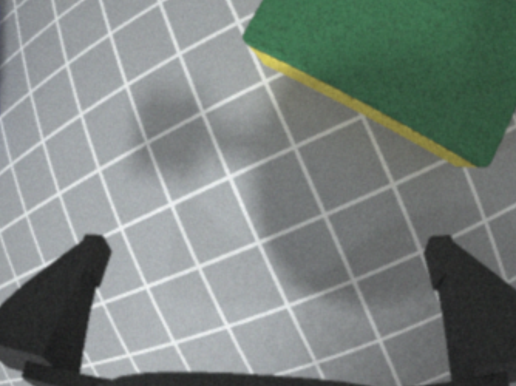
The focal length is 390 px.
Prompt: Determine if the end effector, advanced 7.2 cm along its pointing direction, would still be short of the sponge at (399, 37).
Response: no

Prompt: How far must the arm move sideways so the gripper is aligned with the spot at pixel (10, 203) (cm)?
Response: left 14.9 cm

Prompt: What is the depth gap between the gripper fingertips and the spot at pixel (129, 270), along the approach direction only (cm)?
Response: 1.8 cm

